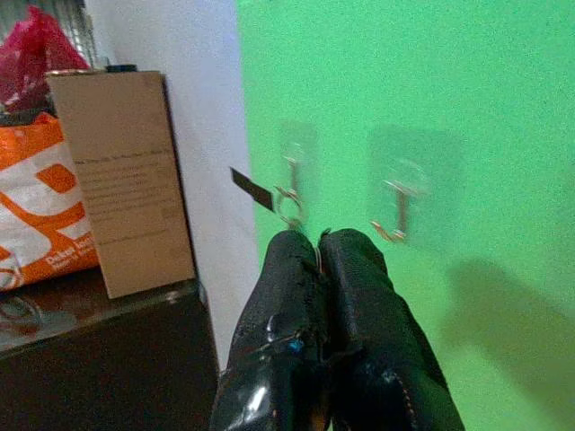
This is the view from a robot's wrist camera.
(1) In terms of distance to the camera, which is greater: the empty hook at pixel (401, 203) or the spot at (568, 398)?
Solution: The empty hook at pixel (401, 203)
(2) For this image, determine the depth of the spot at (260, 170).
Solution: About 12.2in
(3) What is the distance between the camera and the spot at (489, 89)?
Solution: About 4.9in
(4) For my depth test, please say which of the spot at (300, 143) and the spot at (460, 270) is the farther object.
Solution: The spot at (300, 143)
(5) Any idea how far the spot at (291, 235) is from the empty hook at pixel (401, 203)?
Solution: About 3.7in
